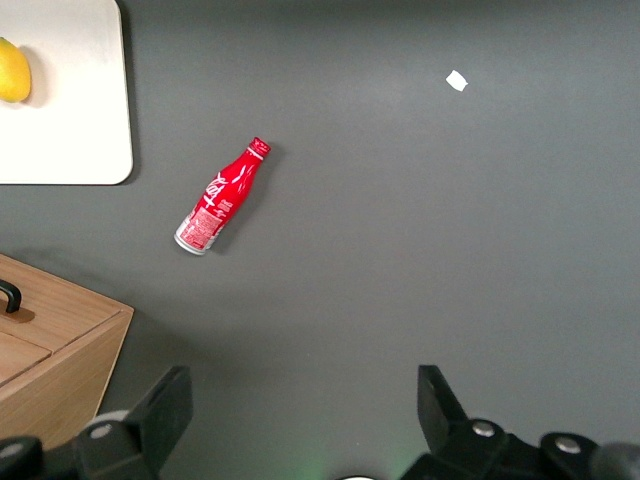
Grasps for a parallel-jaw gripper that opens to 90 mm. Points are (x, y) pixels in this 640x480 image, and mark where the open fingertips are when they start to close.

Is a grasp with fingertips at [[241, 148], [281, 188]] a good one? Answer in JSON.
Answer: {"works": false, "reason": "off_balance"}

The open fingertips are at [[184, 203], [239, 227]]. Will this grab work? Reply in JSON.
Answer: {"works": true}

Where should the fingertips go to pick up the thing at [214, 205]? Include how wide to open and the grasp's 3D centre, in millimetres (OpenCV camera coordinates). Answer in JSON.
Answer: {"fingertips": [[207, 180], [246, 210]], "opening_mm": 70, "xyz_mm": [-139, -65, 552]}

